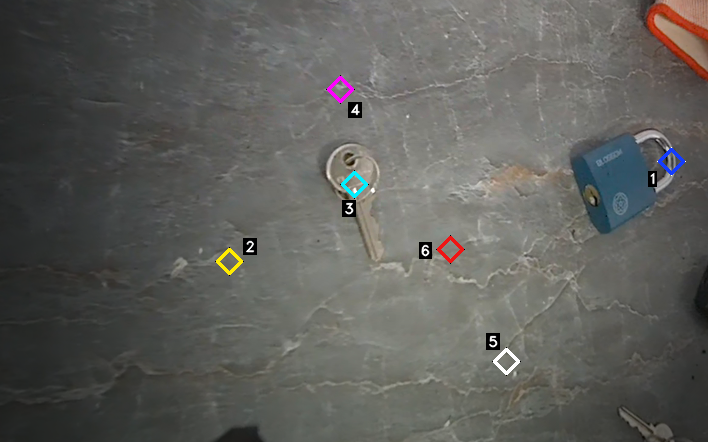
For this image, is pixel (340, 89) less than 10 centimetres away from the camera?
No.
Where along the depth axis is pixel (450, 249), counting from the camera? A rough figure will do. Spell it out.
Twenty-four centimetres.
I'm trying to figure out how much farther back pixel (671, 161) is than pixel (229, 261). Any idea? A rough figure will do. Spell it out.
Five centimetres.
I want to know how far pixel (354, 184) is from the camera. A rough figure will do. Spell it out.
Twenty-three centimetres.
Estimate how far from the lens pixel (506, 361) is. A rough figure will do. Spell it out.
Twenty-five centimetres.
